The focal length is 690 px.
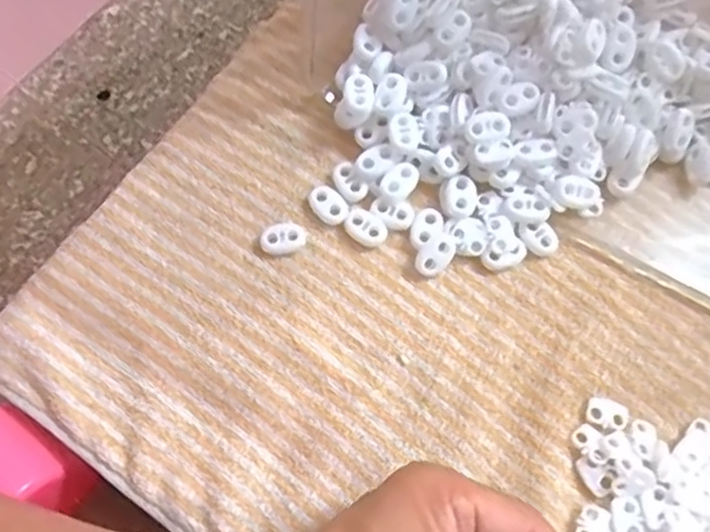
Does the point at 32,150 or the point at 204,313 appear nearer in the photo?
the point at 204,313

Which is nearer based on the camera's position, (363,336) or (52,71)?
(363,336)

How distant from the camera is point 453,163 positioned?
0.345 m

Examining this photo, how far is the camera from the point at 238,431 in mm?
316

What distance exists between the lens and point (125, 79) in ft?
3.268

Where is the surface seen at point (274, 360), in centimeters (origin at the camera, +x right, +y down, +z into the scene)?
(-3.9, 4.5, 33.0)

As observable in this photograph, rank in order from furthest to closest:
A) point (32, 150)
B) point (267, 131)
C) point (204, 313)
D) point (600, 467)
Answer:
point (32, 150)
point (267, 131)
point (204, 313)
point (600, 467)

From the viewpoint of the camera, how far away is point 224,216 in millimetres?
356

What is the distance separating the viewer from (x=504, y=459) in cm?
31.1

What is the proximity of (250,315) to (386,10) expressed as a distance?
16.9cm

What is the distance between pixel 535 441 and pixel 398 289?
9.5 centimetres

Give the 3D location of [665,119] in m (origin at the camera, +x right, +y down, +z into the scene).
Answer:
(0.155, -0.073, 0.346)

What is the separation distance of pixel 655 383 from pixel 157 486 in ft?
0.767

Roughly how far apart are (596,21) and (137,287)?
0.261 metres

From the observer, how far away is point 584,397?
320mm

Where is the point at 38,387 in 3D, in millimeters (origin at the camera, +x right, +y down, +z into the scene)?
(-148, 57, 323)

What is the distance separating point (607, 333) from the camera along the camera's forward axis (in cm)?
33.1

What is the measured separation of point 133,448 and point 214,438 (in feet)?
0.121

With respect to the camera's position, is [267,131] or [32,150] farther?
[32,150]

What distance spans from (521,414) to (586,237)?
3.78 inches

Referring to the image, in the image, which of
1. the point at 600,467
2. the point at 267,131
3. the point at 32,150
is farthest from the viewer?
the point at 32,150

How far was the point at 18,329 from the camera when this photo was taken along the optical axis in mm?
333

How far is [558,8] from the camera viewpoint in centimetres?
33.8
